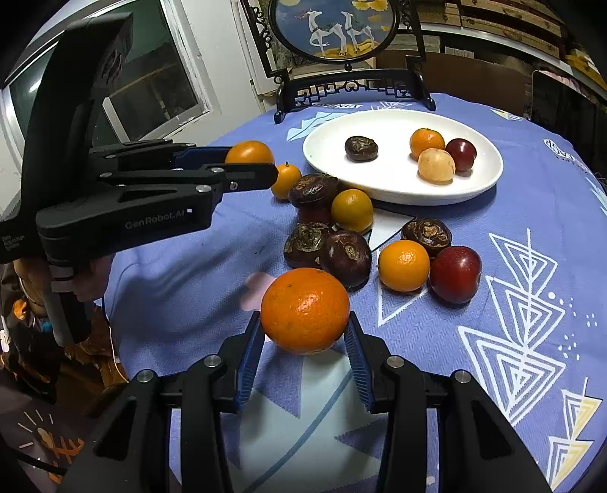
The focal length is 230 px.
I'm trying to figure out if the spot at pixel 383,128 or the spot at pixel 368,87 is closer to the camera. Which?
The spot at pixel 383,128.
distance camera the spot at pixel 265,181
0.145 metres.
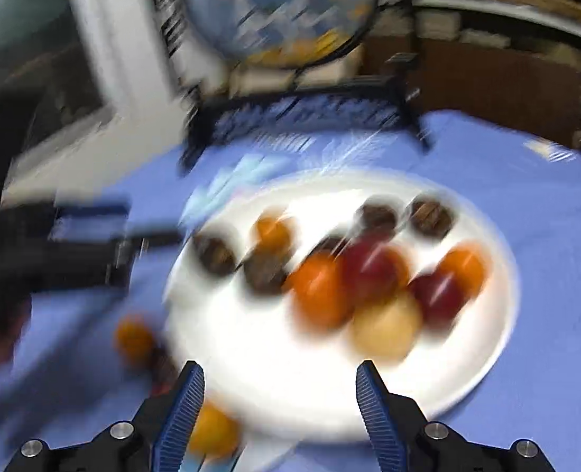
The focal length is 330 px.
I'm trying to figure out if the spot at pixel 124,271 or the spot at pixel 177,176 is closer to the camera. Which?
The spot at pixel 124,271.
distance camera the spot at pixel 276,380
0.185 metres.
